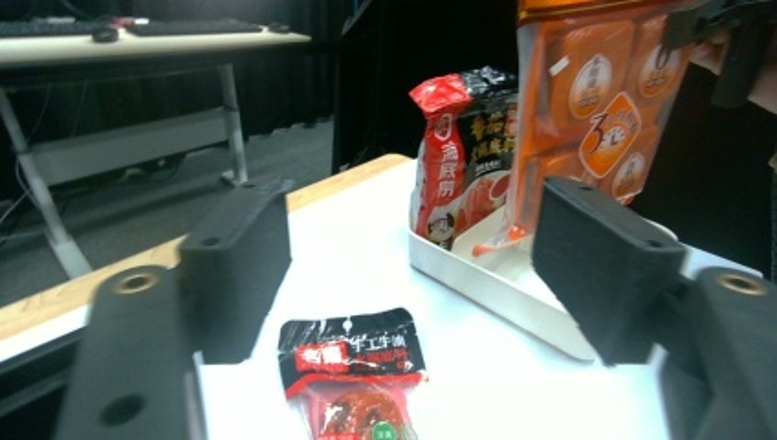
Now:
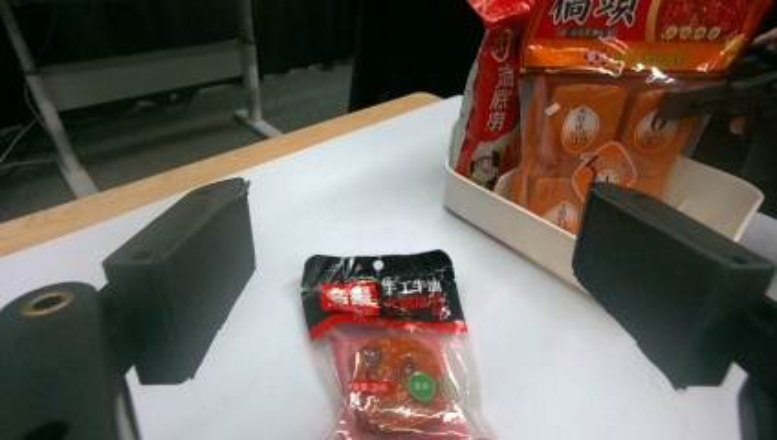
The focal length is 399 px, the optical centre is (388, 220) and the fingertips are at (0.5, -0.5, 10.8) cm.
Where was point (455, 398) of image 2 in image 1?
out of view
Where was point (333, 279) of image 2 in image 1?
[307, 341]
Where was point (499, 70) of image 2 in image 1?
[443, 147]
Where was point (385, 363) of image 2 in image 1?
[352, 416]
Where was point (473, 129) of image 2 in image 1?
[427, 196]
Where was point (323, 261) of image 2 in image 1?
[297, 325]
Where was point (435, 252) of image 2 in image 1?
[397, 309]
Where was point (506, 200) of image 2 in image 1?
[461, 258]
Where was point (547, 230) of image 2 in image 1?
[497, 283]
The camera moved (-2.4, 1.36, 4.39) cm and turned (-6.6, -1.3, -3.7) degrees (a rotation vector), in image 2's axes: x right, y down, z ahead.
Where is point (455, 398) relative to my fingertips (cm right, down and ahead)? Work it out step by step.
In image 1: out of view, so can't triangulate
Estimated depth ≈ 23.9 cm
Right of the camera = (x − centre x) × depth ÷ focal length = (455 − 388) × 23.9 ÷ 399 = 4.0 cm
Down from the camera = (y − centre y) × depth ÷ focal length = (398 − 220) × 23.9 ÷ 399 = 10.7 cm
Offset = (right, down, depth) − fingertips = (4.0, 10.7, 23.9) − (0.5, -0.5, 10.8) = (3.5, 11.2, 13.1) cm
Between the fingers? no
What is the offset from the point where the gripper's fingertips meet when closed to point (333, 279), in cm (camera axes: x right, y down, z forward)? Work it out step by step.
In image 1: (307, 341)
Lens distortion: small
With the camera's turn undone = (307, 341) rotated by (6.6, 1.3, 3.7) degrees = (312, 287)
Parallax in x = 312 − 333 = -21 px
Pixels from centre = 312 − 388 = -76 px
Depth = (focal length × move right − pixels from centre × move ahead) ÷ parallax = (399 × (-2.4) − (-76) × 4.39) ÷ (-21) = (-957.6 − (-333.64)) ÷ (-21) = -623.96 ÷ (-21) = 29.7 cm
Right of the camera = (x − centre x) × depth ÷ focal length = (333 − 388) × 29.7 ÷ 399 = -4.1 cm
Down from the camera = (y − centre y) × depth ÷ focal length = (279 − 220) × 29.7 ÷ 399 = 4.4 cm
Offset = (right, down, depth) − fingertips = (-4.1, 4.4, 29.7) − (0.5, -0.5, 10.8) = (-4.6, 4.9, 18.9) cm
Between the fingers? no
